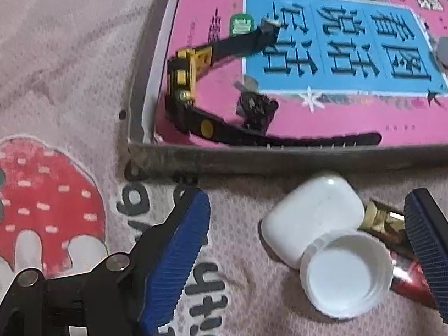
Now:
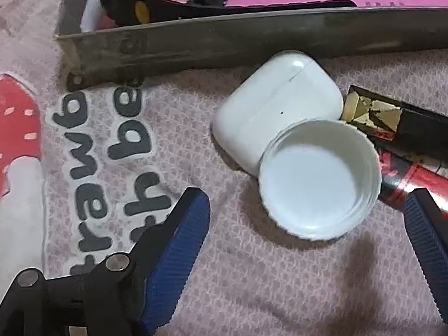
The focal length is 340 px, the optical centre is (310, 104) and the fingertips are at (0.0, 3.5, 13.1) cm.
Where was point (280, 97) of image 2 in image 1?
[318, 212]
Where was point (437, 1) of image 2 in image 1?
[442, 127]
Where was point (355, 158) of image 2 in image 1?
[373, 259]
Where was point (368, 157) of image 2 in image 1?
[383, 259]
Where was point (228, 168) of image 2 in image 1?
[272, 260]
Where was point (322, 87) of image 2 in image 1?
[350, 203]
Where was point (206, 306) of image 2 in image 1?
out of view
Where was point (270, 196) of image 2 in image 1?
[307, 285]
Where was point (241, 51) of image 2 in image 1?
[285, 167]
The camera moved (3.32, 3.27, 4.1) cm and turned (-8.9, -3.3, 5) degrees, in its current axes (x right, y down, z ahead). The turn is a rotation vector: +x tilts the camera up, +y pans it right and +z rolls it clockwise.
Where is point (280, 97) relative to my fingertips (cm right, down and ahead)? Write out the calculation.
In image 1: (318, 212)
Lens distortion: small
Corrected for the turn = (318, 212) rotated by (8.9, 3.3, -5) degrees = (344, 155)
Parallax in x = 344 - 280 = 64 px
Pixels from centre = 344 - 310 = 34 px
Depth = (focal length × move right - pixels from centre × move ahead) / parallax = (340 × 3.32 - 34 × 4.1) / 64 = (1128.8 - 139.4) / 64 = 989.4 / 64 = 15.5 cm
Right of the camera = (x - centre x) × depth / focal length = (280 - 310) × 15.5 / 340 = -1.4 cm
Down from the camera = (y - centre y) × depth / focal length = (97 - 104) × 15.5 / 340 = -0.3 cm
From the fingertips = (right, down, depth) - fingertips = (-1.4, -0.3, 15.5) - (0.0, 3.5, 13.1) = (-1.4, -3.8, 2.4) cm
If I closed now, would that point be between the fingertips? no
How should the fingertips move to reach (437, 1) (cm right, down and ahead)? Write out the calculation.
In image 1: (442, 127)
Lens distortion: too large to triangulate
Estimated depth ≈ 19.7 cm
Right of the camera ≈ 8.1 cm
Down from the camera ≈ -6.5 cm
From the fingertips = (right, down, depth) - fingertips = (8.1, -6.5, 19.7) - (0.0, 3.5, 13.1) = (8.1, -10.0, 6.6) cm
If I closed now, would that point be between the fingertips? no
